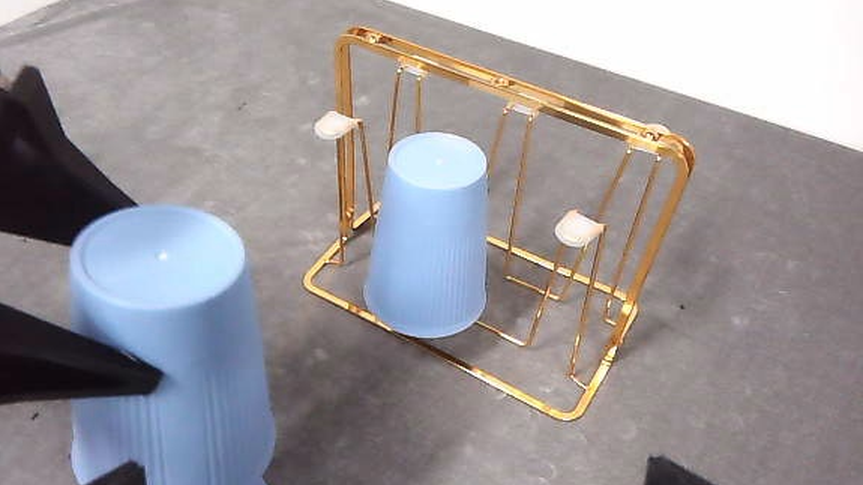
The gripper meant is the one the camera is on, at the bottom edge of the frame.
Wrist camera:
Measured from the fingertips, the blue cup at (423, 290) is 0.292 metres away.
